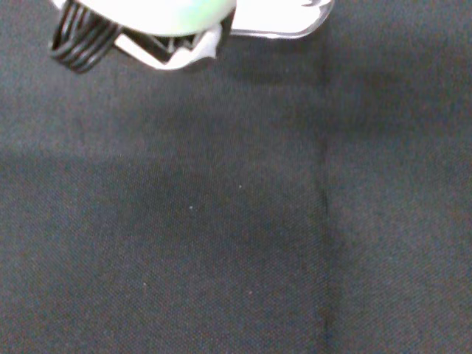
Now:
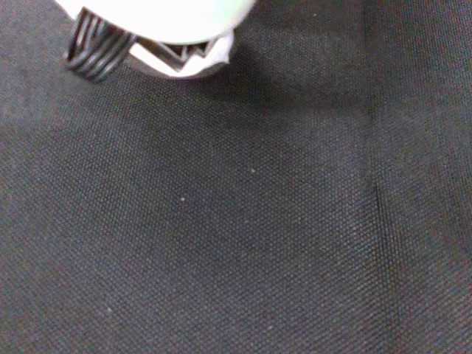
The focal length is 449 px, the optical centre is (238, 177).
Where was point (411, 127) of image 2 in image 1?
[354, 152]
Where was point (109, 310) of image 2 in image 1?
[144, 284]
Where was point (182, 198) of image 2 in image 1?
[190, 207]
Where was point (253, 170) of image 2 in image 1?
[240, 186]
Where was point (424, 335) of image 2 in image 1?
[352, 295]
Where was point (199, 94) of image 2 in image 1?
[202, 132]
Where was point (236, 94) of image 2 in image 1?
[229, 132]
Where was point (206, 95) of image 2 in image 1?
[207, 133]
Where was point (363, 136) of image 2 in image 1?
[318, 159]
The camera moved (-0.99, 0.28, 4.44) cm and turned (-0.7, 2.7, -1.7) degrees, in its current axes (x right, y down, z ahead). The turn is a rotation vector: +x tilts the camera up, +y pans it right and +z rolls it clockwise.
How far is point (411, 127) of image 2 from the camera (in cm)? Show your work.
In image 1: (354, 152)
Lens distortion: small
Corrected for the turn = (354, 152) rotated by (0.7, -2.7, 1.7) degrees = (333, 150)
Disparity in x = 333 − 411 = -78 px
Pixels from centre = 333 − 238 = 95 px
Depth = (focal length × move right − pixels from centre × move ahead) ÷ disparity = (449 × (-0.99) − 95 × 4.44) ÷ (-78) = (-444.51 − 421.8) ÷ (-78) = -866.31 ÷ (-78) = 11.1 cm
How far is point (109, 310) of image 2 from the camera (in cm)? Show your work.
In image 1: (144, 284)
Lens distortion: small
Corrected for the turn = (144, 284) rotated by (0.7, -2.7, 1.7) degrees = (119, 276)
Disparity in y = 276 − 310 = -34 px
Pixels from centre = 276 − 177 = 99 px
Depth = (focal length × move down − pixels from centre × move ahead) ÷ disparity = (449 × 0.28 − 99 × 4.44) ÷ (-34) = (125.72 − 439.56) ÷ (-34) = -313.84 ÷ (-34) = 9.2 cm
